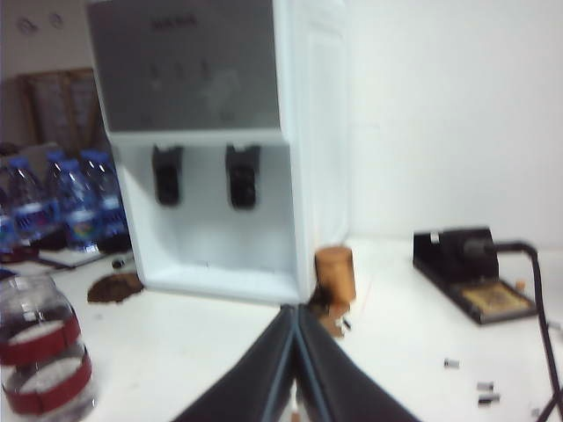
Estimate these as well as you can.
### How far does the camera sit from pixel column 5, row 97? (in cm) Round it.
approx. 226 centimeters

### Is pixel column 282, row 71 set back farther from the camera than pixel column 70, row 58?
no

### Depth to pixel column 80, row 389, please. (in cm) Round it.
approx. 34 centimeters

